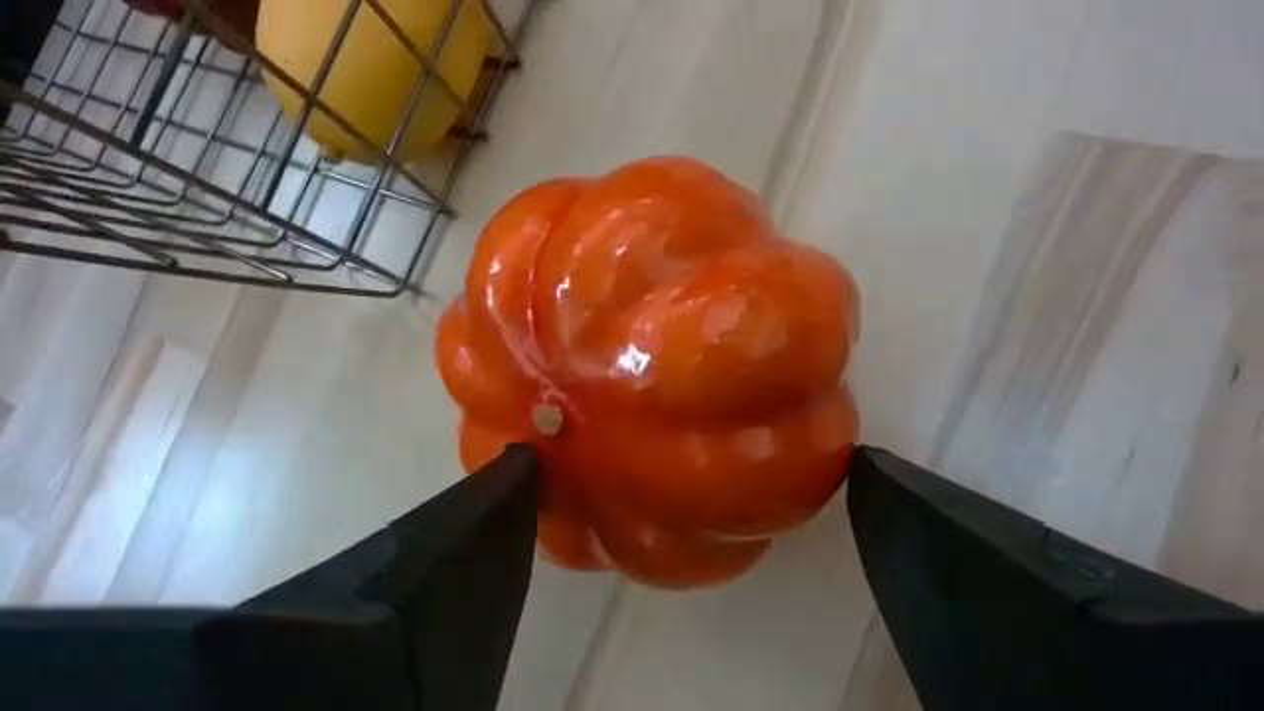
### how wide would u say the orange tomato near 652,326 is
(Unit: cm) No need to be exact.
7 centimeters.

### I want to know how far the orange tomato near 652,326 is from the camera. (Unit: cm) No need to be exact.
9 centimeters.

